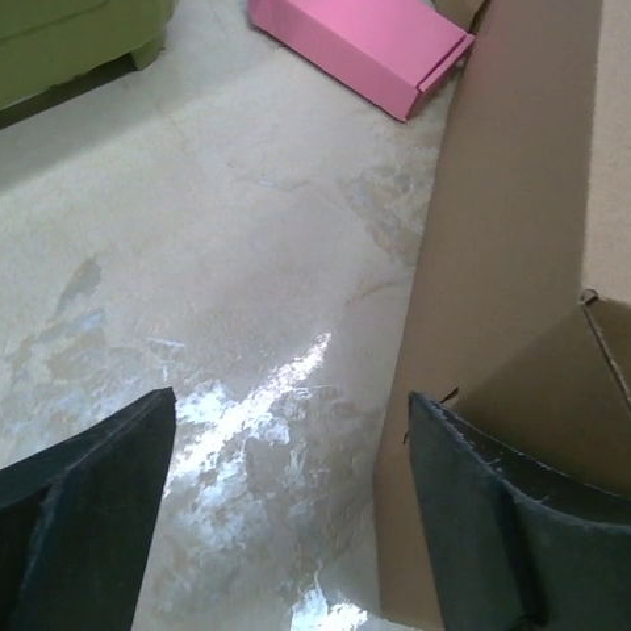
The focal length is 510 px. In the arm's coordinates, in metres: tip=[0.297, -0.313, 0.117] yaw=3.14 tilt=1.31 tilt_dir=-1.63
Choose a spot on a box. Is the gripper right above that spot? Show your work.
Box: at (583, 180)
Where the gripper would land: (258, 468)
Error right in the picture ≈ 0.050 m
Error up in the picture ≈ 0.028 m
Picture right, in the arm's axes = (cos(yaw), sin(yaw)) = (cos(3.14), sin(3.14)) = (-1.000, 0.002)
Picture up, in the arm's axes = (-sin(yaw), cos(yaw)) = (-0.002, -1.000)
Move = error right * picture right + error up * picture up = 0.050 * (-1.000, 0.002) + 0.028 * (-0.002, -1.000) = (-0.050, -0.028) m
Target = tip + move = (0.297, -0.313) + (-0.050, -0.028) = (0.247, -0.341) m
Length of the move = sqrt((-0.050)^2 + (-0.028)^2) = 0.057 m
Lined up (within 0.02 m)? 0.057 >= 0.02, so no
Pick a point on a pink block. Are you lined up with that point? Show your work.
Pink block: at (391, 49)
Where the gripper would land: (258, 468)
Error right in the picture ≈ 0.073 m
Error up in the picture ≈ 0.266 m
Picture right, in the arm's axes = (cos(yaw), sin(yaw)) = (cos(3.14), sin(3.14)) = (-1.000, 0.002)
Picture up, in the arm's axes = (-sin(yaw), cos(yaw)) = (-0.002, -1.000)
Move = error right * picture right + error up * picture up = 0.073 * (-1.000, 0.002) + 0.266 * (-0.002, -1.000) = (-0.074, -0.266) m
Target = tip + move = (0.297, -0.313) + (-0.074, -0.266) = (0.223, -0.579) m
Length of the move = sqrt((-0.074)^2 + (-0.266)^2) = 0.276 m
Lined up (within 0.02 m)? 0.276 >= 0.02, so no
